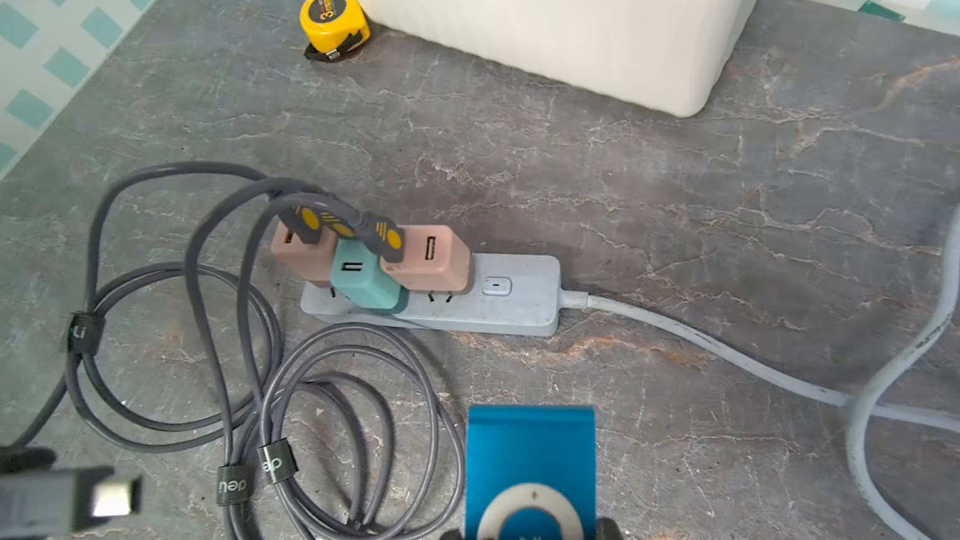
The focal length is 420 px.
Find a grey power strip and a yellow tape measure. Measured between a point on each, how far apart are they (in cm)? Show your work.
Grey power strip: at (509, 302), depth ≈ 25.6 cm
Yellow tape measure: at (335, 24), depth ≈ 36.0 cm
Offset in the image plane ≈ 27.4 cm
Depth offset = 36.0 - 25.6 = 10.4 cm
Distance = √(offset in the image plane² + depth offset²) = √(27.4² + 10.4²) = 29.3 cm
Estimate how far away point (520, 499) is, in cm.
8.9
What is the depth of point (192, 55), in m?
0.425
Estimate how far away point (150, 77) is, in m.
0.427
